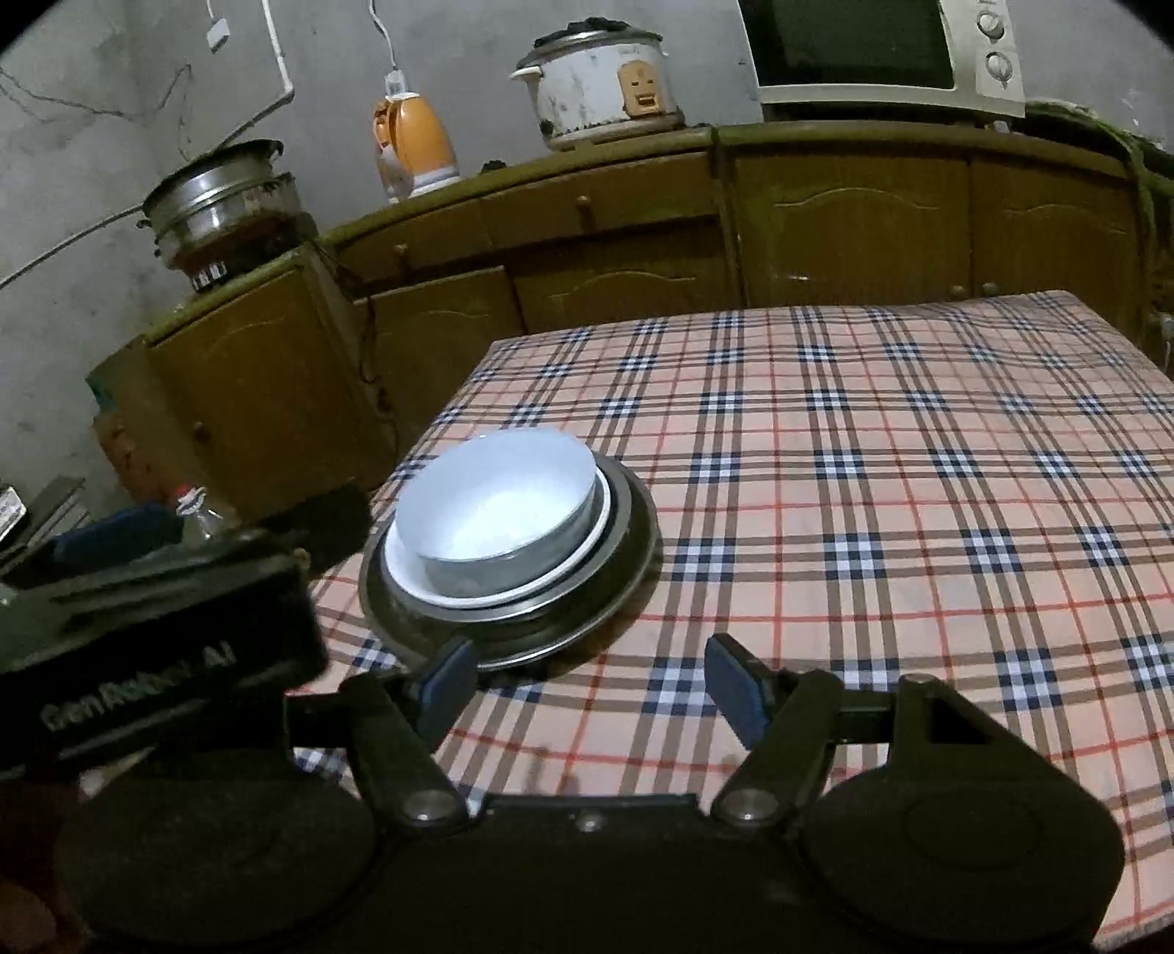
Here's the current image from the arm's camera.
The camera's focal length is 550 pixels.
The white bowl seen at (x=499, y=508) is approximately 0.119 m in width.
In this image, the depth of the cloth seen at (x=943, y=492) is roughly 0.337 m.
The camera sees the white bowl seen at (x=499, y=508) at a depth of 0.345 m.
